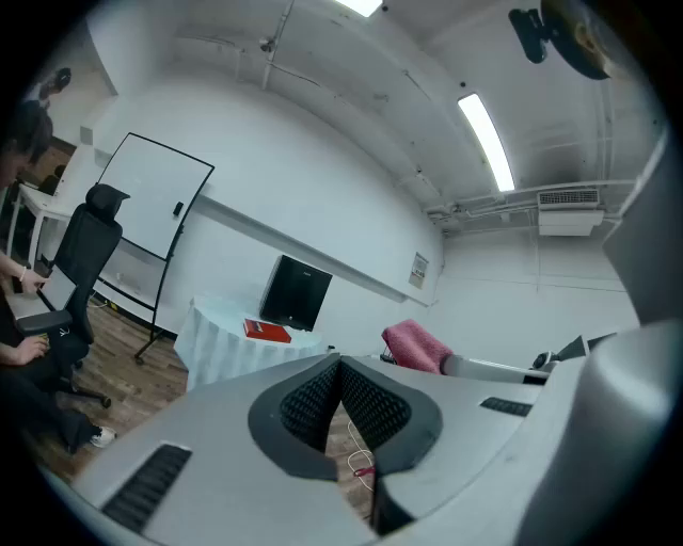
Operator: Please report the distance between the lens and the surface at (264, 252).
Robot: Depth: 58.6 inches.
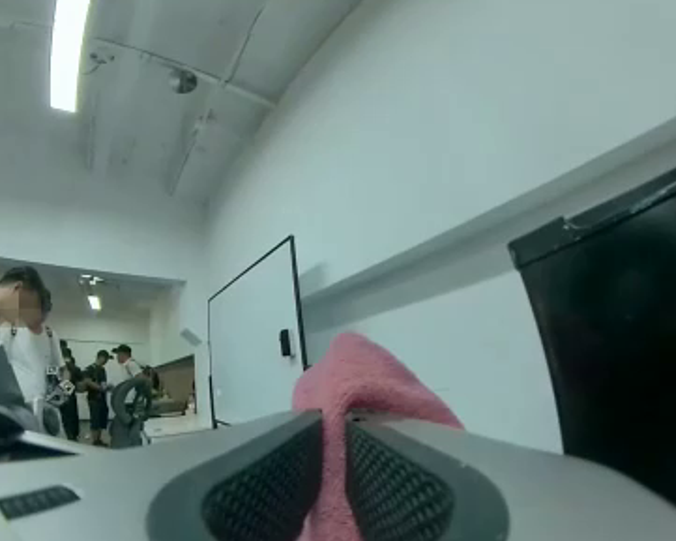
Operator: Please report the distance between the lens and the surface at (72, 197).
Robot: Depth: 84.5 inches.
